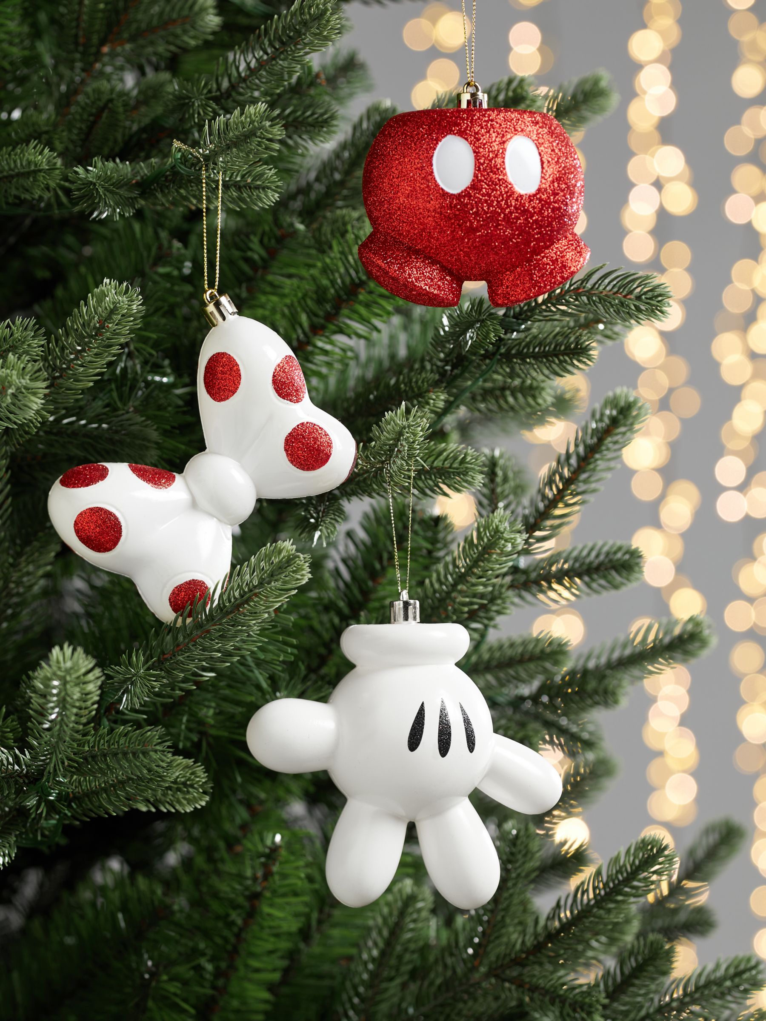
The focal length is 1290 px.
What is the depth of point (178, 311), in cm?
56.8
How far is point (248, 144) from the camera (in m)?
0.461
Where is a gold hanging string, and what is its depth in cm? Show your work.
Location: (218, 231)
Edges: (197, 149), (218, 296)
Apparent span = sqrt((218 - 197)^2 + (296 - 149)^2) = 148 px
Real span ≈ 5.6 cm
Depth = focal length * real span / apparent span = 1290 * 5.6 / 148 = 48.8 cm
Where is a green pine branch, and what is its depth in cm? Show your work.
Location: (207, 632)
Edges: (105, 712), (305, 557)
Apparent span = sqrt((305 - 105)^2 + (712 - 557)^2) = 253 px
Real span ≈ 8.5 cm
Depth = focal length * real span / apparent span = 1290 * 8.5 / 253 = 43.3 cm
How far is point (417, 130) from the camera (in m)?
0.479
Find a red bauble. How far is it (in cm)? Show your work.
Location: (472, 205)
Edges: (366, 207), (580, 201)
Apparent span = sqrt((580 - 366)^2 + (207 - 201)^2) = 214 px
Real span ≈ 8.0 cm
Depth = focal length * real span / apparent span = 1290 * 8.0 / 214 = 48.2 cm
